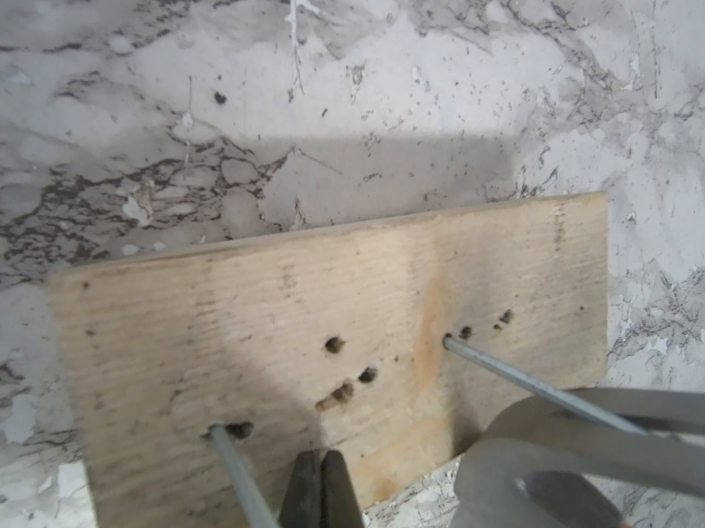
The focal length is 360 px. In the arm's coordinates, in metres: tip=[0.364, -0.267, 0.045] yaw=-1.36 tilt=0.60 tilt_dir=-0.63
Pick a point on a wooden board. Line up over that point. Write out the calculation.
Wooden board: pixel (193, 333)
Spot straight below the gripper: (266, 408)
Gap right in the picture ≈ -0.028 m
Gap up in the picture ≈ 0.037 m
Picture right, in the arm's axes = (cos(yaw), sin(yaw)) = (cos(-1.36), sin(-1.36)) = (0.209, -0.978)
Picture up, in the arm's axes = (-sin(yaw), cos(yaw)) = (0.978, 0.209)
Move = gap right * picture right + gap up * picture up = -0.028 * (0.209, -0.978) + 0.037 * (0.978, 0.209) = (0.030, 0.035) m
Target = tip + move = (0.364, -0.267) + (0.030, 0.035) = (0.394, -0.232) m
Distance to move = sqrt(0.030^2 + 0.035^2) = 0.046 m
Lined up before moving (within 0.02 m)? 0.046 >= 0.02, so no
